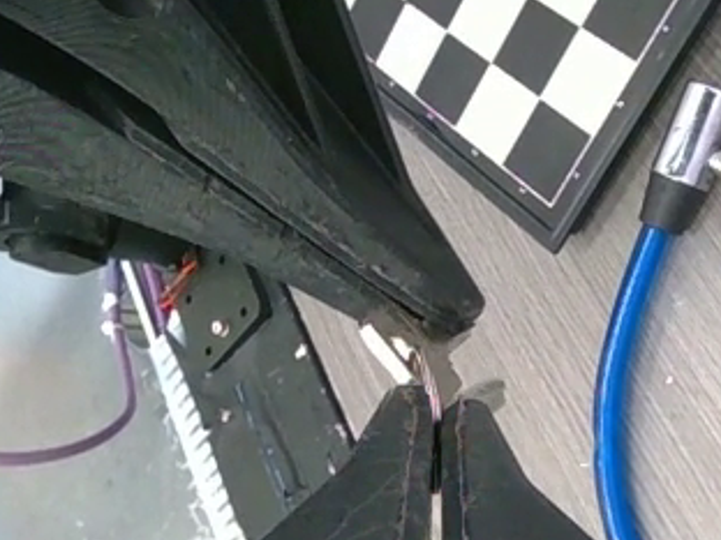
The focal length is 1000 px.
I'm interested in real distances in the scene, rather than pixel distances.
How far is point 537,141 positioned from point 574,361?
0.100m

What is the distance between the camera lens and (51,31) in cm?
14.5

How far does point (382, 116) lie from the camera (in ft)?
0.639

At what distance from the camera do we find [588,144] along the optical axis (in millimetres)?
424

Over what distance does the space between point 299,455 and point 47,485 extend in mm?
281

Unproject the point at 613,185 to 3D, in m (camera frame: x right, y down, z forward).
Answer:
(0.113, -0.037, 0.436)

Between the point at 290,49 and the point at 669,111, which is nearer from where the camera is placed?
the point at 290,49

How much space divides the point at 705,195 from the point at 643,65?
0.196ft

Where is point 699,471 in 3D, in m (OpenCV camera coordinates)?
(0.138, 0.082, 0.392)

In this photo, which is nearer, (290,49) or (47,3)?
(47,3)

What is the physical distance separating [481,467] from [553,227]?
1.103 ft

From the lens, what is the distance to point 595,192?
42.1 cm

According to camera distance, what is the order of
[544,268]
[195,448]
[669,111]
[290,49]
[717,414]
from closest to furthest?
[290,49]
[717,414]
[669,111]
[544,268]
[195,448]

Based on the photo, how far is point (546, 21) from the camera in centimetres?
44.6

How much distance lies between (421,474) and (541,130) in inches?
13.96

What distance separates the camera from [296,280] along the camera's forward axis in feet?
0.562

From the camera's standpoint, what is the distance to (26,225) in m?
0.543

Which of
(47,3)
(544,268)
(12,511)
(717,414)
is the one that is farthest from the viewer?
(12,511)

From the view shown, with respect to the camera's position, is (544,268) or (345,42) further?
(544,268)

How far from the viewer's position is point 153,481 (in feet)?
2.172

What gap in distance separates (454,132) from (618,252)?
102 millimetres

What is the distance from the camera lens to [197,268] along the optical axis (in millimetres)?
641

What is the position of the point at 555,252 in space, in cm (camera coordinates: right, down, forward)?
(8.6, -0.8, 43.0)
